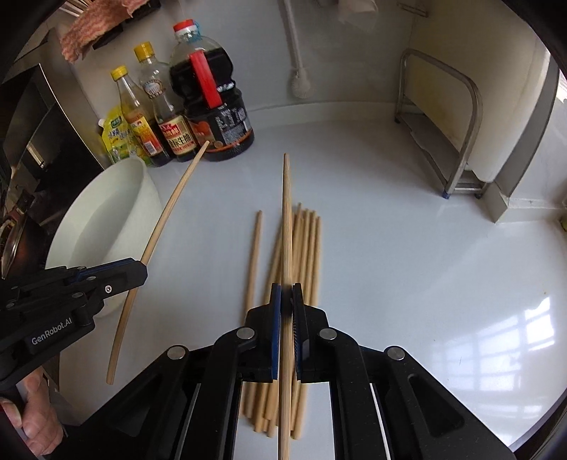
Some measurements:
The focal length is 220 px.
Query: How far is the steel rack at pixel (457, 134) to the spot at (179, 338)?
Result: 15.8 inches
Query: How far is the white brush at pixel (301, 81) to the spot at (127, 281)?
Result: 14.8 inches
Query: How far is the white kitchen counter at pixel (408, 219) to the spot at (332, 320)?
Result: 5.8 inches
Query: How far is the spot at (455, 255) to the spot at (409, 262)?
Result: 2.6 inches
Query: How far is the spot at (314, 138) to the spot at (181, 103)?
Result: 9.5 inches
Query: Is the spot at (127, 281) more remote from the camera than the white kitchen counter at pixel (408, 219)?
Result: no
